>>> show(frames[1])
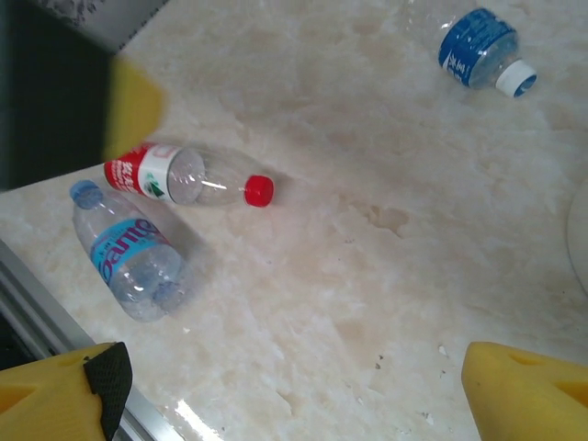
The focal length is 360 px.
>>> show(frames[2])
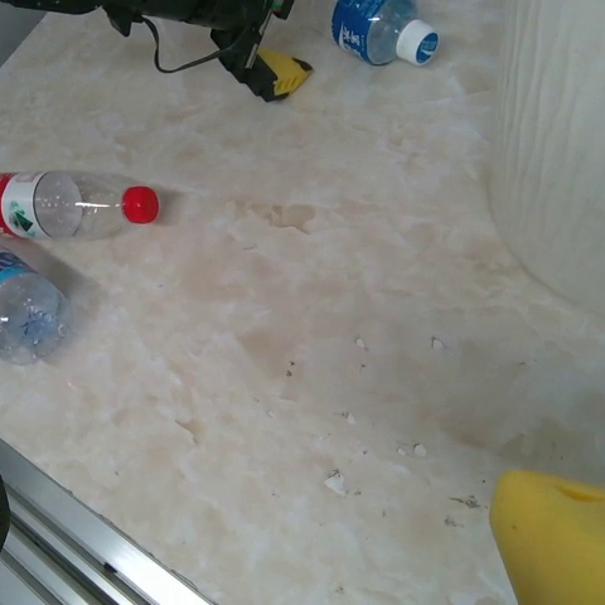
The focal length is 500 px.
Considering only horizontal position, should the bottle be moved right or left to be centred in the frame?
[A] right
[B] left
[A]
